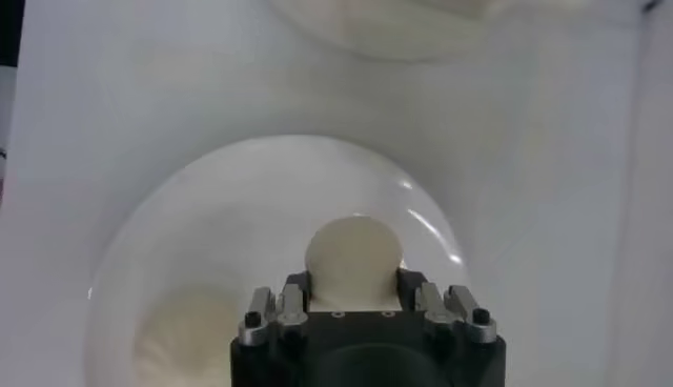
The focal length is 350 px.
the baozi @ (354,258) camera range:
22.6 centimeters
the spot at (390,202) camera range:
30.8 centimeters
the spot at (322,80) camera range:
31.1 centimeters
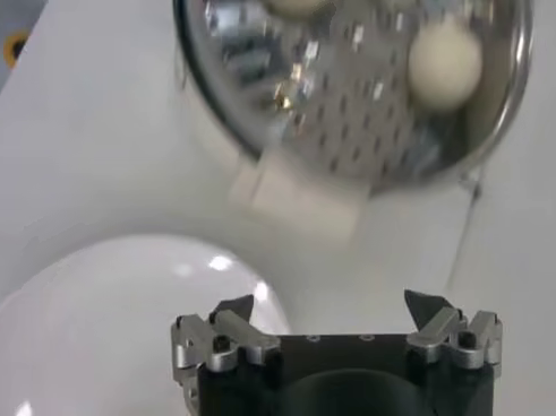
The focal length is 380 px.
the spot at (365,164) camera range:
33.8 centimeters
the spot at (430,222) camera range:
53.6 centimeters
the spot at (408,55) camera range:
35.3 centimeters
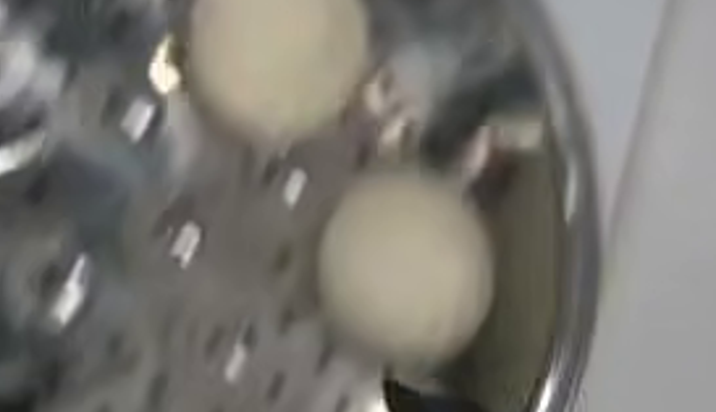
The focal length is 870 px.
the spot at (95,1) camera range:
32.9 centimeters
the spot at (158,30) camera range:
34.1 centimeters
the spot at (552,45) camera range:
34.6 centimeters
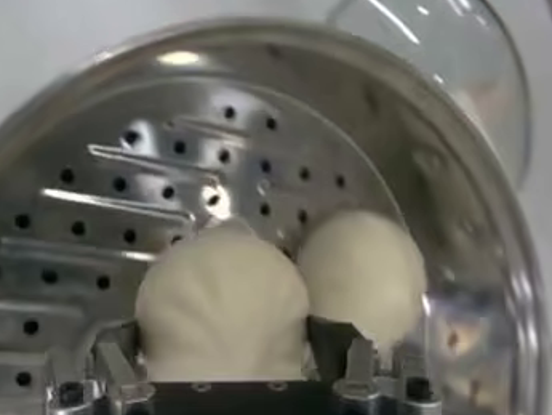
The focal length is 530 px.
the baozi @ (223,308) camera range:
21.7 centimeters
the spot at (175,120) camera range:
25.5 centimeters
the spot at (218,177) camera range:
26.8 centimeters
